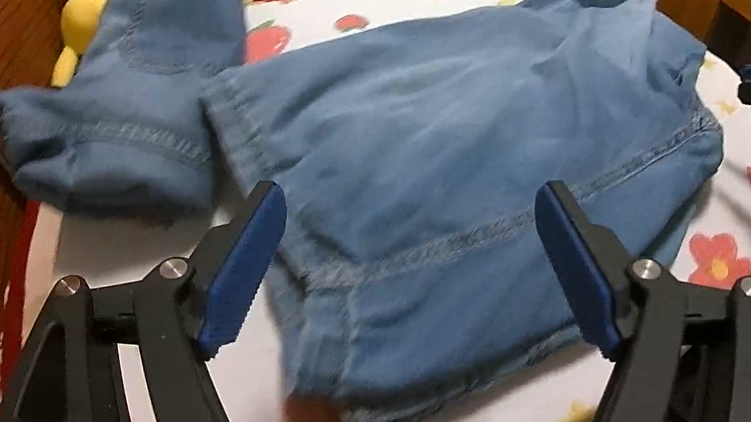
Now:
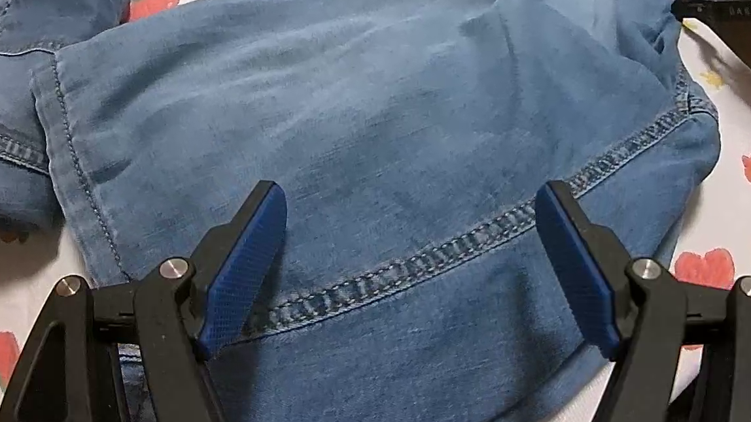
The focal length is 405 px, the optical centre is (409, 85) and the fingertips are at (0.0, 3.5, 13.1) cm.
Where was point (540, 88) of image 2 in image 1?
[591, 110]
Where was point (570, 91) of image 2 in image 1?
[612, 112]
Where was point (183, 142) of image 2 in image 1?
[350, 143]
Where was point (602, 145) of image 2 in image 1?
[636, 149]
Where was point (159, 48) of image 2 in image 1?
[318, 73]
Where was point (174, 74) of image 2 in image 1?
[331, 94]
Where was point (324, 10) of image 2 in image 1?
[435, 51]
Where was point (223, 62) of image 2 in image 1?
[367, 87]
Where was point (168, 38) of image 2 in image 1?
[323, 67]
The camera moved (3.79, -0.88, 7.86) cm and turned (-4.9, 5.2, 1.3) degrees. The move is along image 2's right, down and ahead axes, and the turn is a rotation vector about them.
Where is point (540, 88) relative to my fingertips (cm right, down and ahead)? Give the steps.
Same point in image 1: (591, 110)
Lens distortion: too large to triangulate
Estimated depth: about 18.6 cm
Right of the camera: about 6.2 cm
Down from the camera: about 0.1 cm
Offset = (right, down, depth) - fingertips = (6.2, 0.1, 18.6) - (0.0, 3.5, 13.1) = (6.2, -3.4, 5.5) cm
If I closed now, would that point be between the fingertips? no
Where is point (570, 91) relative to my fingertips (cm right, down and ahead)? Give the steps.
Same point in image 1: (612, 112)
Lens distortion: too large to triangulate
Estimated depth: about 18.9 cm
Right of the camera: about 8.0 cm
Down from the camera: about 0.3 cm
Offset = (right, down, depth) - fingertips = (8.0, 0.3, 18.9) - (0.0, 3.5, 13.1) = (8.0, -3.2, 5.8) cm
If I closed now, would that point be between the fingertips? no
